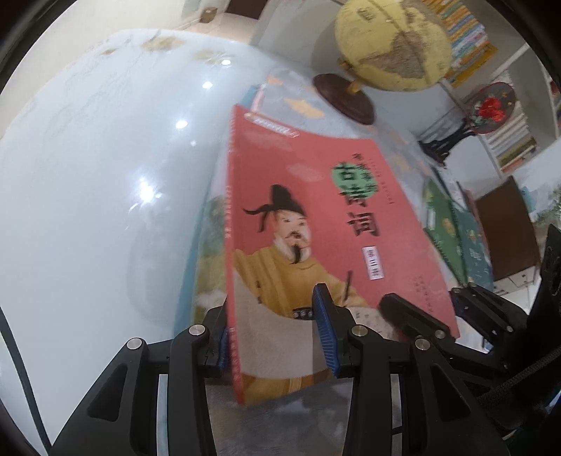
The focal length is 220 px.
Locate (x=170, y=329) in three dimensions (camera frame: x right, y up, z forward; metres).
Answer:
(-0.064, -0.058, 0.107)

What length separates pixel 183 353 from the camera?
6.0 cm

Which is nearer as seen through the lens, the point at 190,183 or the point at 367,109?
the point at 190,183

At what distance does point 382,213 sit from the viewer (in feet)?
0.529

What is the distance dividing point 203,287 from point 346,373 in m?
0.089

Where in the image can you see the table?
[87,175]

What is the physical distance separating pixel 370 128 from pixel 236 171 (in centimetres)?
29.5

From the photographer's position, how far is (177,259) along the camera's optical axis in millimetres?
125

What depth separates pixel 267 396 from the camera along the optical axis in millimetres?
75

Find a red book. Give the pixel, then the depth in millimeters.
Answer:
[315,218], 146 millimeters

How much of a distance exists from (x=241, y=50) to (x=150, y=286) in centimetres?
38.8

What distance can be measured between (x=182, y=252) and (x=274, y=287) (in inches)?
2.57

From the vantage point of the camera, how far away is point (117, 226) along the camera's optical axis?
0.377 feet

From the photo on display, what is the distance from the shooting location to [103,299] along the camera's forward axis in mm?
95

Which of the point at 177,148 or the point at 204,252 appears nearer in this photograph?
the point at 204,252

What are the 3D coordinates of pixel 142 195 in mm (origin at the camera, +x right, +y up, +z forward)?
(-96, 27, 130)

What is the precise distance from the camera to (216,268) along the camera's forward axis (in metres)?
0.123

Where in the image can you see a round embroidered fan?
(491,105)

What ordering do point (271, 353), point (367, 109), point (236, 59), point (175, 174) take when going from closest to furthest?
1. point (271, 353)
2. point (175, 174)
3. point (236, 59)
4. point (367, 109)

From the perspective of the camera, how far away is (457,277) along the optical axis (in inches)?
10.15
